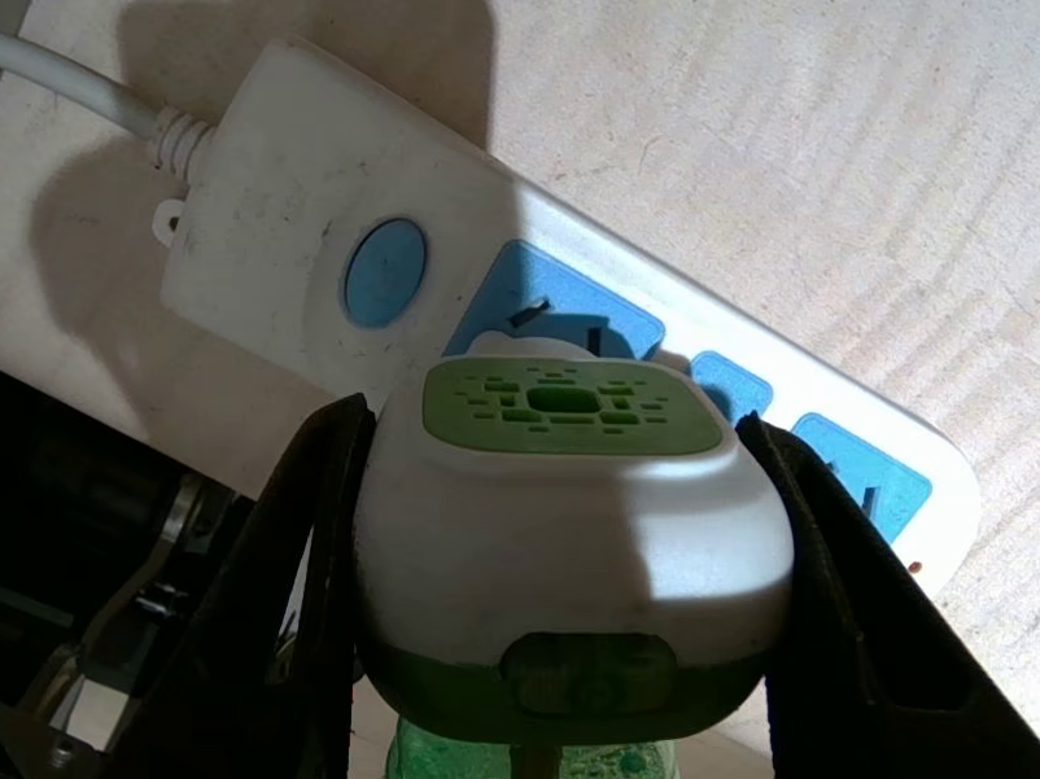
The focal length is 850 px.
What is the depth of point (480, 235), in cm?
16.2
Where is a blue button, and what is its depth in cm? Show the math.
Location: (385, 272)
Edge pixels: (370, 328), (398, 219)
Apparent size = √((398 - 370)² + (328 - 219)²) = 113 px
Actual size ≈ 2.1 cm
Depth = focal length × actual size / apparent size = 850 × 2.1 / 113 = 15.8 cm
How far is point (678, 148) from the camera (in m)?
0.177
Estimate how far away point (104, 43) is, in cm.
16.6
